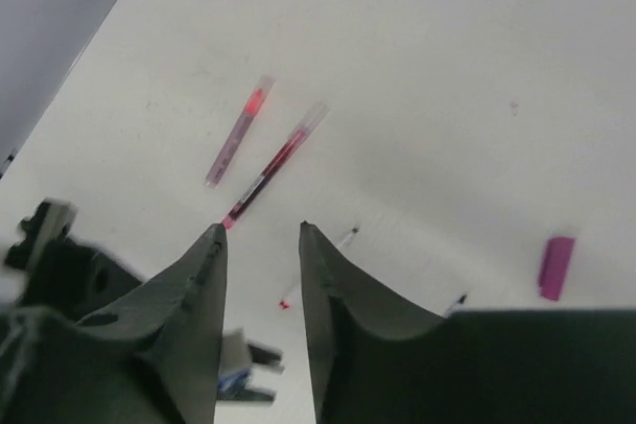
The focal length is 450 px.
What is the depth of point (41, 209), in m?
0.159
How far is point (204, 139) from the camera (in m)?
0.452
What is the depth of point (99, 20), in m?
0.662
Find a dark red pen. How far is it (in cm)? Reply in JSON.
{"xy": [274, 164], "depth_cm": 40.0}
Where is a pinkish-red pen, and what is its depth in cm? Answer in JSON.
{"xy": [238, 132], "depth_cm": 42.6}
